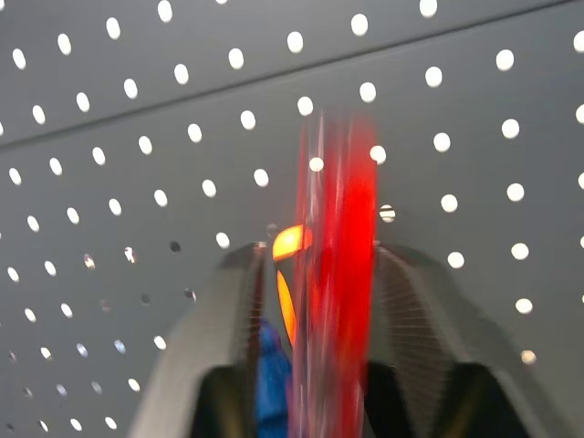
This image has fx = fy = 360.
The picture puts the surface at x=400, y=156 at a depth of one hundred thirty-four millimetres.
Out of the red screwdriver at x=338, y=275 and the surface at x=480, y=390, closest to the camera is the surface at x=480, y=390.
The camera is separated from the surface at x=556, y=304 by one hundred thirty-five millimetres.
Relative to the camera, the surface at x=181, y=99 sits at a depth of one hundred forty-seven millimetres.
